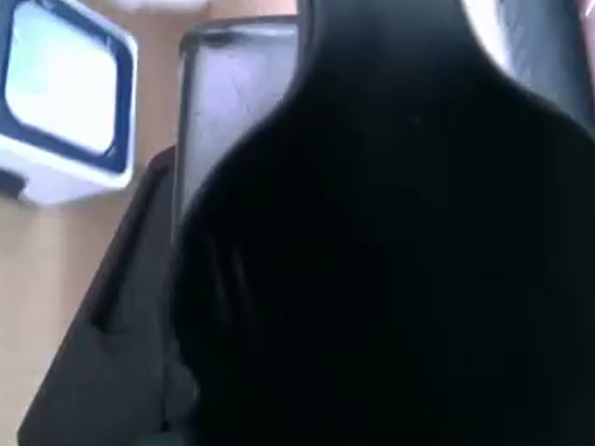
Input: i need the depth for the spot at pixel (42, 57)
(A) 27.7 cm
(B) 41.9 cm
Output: A
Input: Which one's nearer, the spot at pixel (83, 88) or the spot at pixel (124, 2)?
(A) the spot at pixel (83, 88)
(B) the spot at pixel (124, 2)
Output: A
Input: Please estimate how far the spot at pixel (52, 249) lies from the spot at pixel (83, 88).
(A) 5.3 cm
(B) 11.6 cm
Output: B
